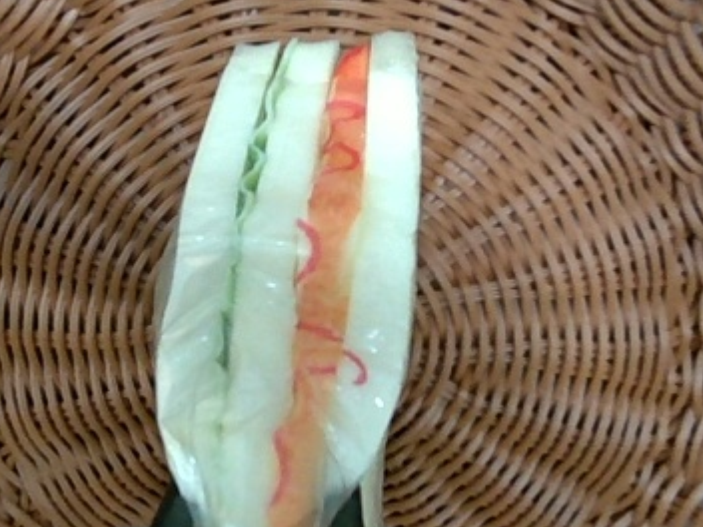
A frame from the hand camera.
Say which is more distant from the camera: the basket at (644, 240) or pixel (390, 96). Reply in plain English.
The farther one is the basket at (644, 240).
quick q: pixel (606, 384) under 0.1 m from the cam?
no
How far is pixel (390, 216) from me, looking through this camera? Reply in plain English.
I'd say 0.153 m.
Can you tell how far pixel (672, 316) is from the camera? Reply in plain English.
0.229 m.
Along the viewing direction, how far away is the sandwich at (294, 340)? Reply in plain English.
Somewhere near 0.143 m.
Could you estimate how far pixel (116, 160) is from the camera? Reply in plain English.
Close to 0.220 m.
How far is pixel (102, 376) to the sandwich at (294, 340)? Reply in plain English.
~0.111 m
